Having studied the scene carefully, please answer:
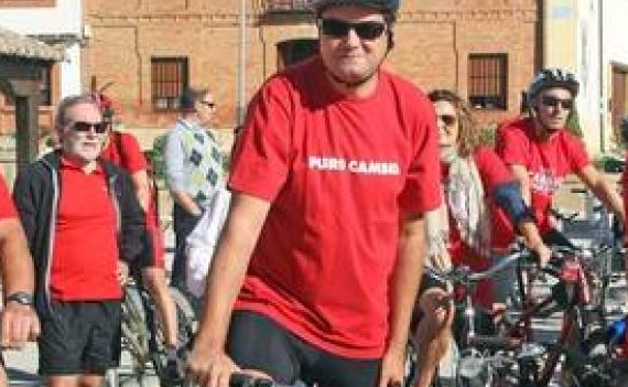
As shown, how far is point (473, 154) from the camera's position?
26.5 feet

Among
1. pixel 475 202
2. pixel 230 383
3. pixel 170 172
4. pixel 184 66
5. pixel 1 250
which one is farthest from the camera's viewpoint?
pixel 184 66

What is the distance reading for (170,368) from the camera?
4.73 metres

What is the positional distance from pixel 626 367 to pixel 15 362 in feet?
29.7

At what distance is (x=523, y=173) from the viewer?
27.2ft

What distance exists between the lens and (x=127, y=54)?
47190mm

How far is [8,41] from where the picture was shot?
2439cm

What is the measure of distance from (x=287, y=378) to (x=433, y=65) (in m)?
41.7

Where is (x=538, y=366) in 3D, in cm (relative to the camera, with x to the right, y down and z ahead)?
(115, 89, 816)

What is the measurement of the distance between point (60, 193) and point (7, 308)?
9.99 ft

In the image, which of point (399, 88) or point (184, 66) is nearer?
point (399, 88)

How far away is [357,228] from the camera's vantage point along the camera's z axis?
4682mm

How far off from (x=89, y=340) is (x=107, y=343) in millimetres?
110

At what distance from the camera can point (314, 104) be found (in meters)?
4.64

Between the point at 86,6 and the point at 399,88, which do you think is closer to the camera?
the point at 399,88

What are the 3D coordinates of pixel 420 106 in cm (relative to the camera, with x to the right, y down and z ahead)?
(32, -26, 480)

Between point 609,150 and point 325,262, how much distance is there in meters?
46.7

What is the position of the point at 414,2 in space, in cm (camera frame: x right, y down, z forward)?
(288, -543, 4597)

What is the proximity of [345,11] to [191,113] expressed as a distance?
6.79 m

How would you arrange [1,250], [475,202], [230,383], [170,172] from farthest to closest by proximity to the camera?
1. [170,172]
2. [475,202]
3. [1,250]
4. [230,383]

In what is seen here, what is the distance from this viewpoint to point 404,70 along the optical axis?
46.3 meters

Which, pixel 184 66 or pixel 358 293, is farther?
pixel 184 66

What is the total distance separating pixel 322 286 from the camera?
4665 mm
